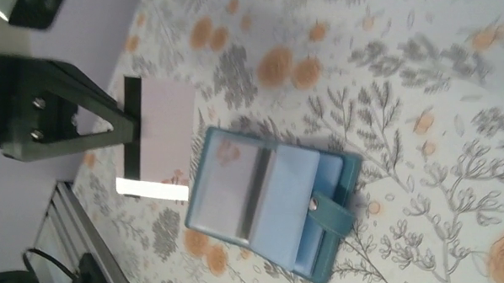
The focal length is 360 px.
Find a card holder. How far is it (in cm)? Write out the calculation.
Pixel: (272, 189)
Edges: (260, 254), (287, 145)
Size in pixels = √((287 - 260)² + (254 - 145)²) = 112 px
Physical size ≈ 9.6 cm
Depth = focal length × physical size / size in pixels = 360 × 9.6 / 112 = 30.9 cm
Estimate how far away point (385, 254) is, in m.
0.253
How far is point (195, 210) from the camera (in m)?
0.342
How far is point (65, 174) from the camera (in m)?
0.701
